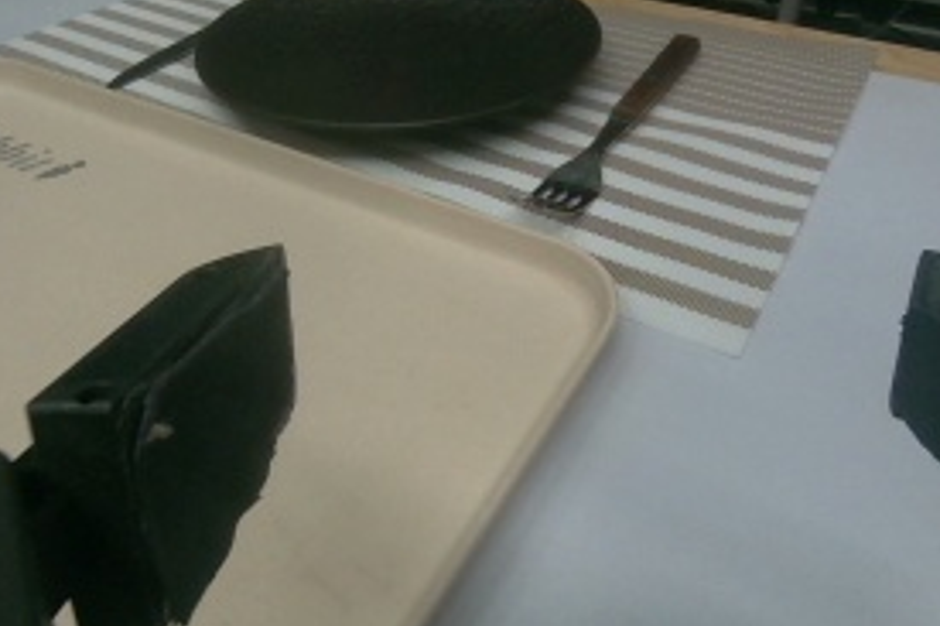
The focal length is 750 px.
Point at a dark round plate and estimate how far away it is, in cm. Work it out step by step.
Location: (405, 46)
Edge pixels: (199, 47), (596, 47)
Size in the image = 596 - 199 = 397 px
True size ≈ 20.1 cm
Distance from the camera = focal length * true size / size in the image = 750 * 20.1 / 397 = 38.0 cm
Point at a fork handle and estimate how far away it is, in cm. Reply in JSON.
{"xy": [654, 87], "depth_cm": 37.1}
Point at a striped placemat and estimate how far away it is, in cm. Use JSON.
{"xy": [688, 227], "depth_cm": 29.3}
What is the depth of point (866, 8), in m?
1.941
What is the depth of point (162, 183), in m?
0.314
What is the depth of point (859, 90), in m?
0.387
